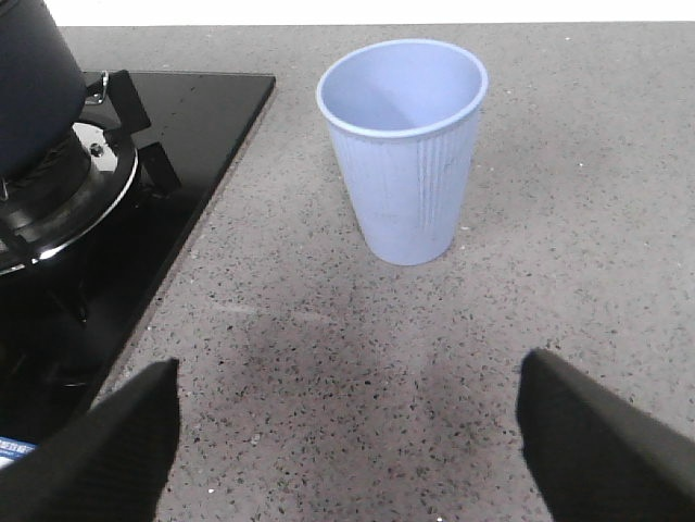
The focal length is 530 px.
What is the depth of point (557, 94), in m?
0.417
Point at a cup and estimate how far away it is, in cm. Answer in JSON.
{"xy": [399, 102], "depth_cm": 30.3}
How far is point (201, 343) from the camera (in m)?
0.302
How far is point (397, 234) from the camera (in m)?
0.294
